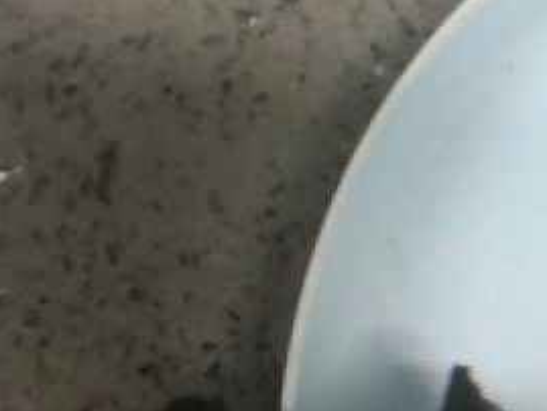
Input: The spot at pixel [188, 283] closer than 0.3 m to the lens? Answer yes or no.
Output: yes
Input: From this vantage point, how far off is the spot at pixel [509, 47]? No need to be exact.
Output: 14 cm
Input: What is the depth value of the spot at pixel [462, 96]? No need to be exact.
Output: 14 cm
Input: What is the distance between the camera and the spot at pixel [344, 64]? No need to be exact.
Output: 15 cm
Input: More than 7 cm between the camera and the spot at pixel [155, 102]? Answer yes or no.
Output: yes
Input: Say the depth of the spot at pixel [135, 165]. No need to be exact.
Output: 15 cm
